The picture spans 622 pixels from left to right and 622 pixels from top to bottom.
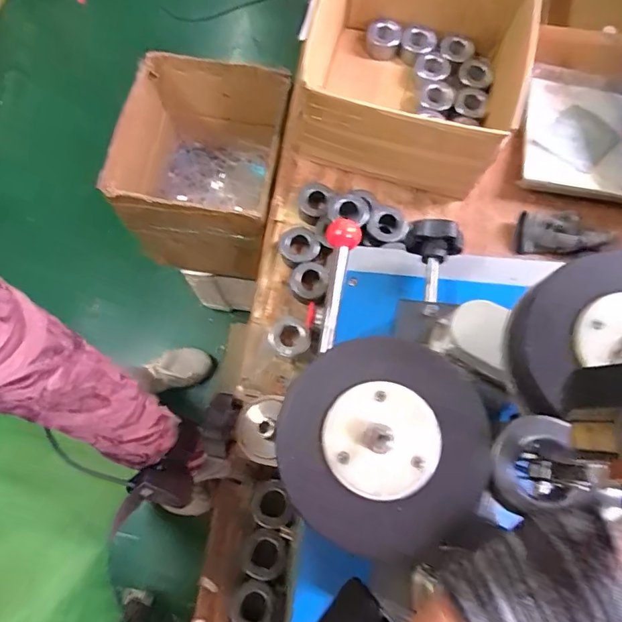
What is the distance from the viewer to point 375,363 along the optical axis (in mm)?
308

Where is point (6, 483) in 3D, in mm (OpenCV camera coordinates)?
(-314, 178, 481)

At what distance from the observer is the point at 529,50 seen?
0.787 meters

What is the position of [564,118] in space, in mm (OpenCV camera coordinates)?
(445, -337, 819)

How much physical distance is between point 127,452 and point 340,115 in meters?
0.533

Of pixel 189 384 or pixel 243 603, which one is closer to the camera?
pixel 243 603

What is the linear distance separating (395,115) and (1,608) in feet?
2.383

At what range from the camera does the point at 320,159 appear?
814 mm

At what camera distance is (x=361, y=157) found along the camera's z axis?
757 millimetres

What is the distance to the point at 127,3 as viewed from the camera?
5.869 ft

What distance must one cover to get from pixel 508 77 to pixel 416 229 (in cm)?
52.2

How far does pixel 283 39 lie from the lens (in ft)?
5.982

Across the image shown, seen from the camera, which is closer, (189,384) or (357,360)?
(357,360)

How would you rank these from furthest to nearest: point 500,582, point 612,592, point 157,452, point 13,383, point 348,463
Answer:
point 157,452
point 13,383
point 348,463
point 500,582
point 612,592

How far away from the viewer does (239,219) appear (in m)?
0.807

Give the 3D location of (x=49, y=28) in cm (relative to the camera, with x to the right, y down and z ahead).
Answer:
(-97.5, -105.5, 174.1)

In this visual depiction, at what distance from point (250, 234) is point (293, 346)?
259 millimetres

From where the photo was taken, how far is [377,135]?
2.288 feet

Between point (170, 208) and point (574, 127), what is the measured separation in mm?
716

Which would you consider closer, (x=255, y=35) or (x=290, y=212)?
(x=290, y=212)

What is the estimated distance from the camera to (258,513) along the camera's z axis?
637 millimetres

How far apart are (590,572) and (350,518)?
4.92 inches

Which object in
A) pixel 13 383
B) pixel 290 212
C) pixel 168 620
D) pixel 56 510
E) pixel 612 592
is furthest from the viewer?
pixel 168 620
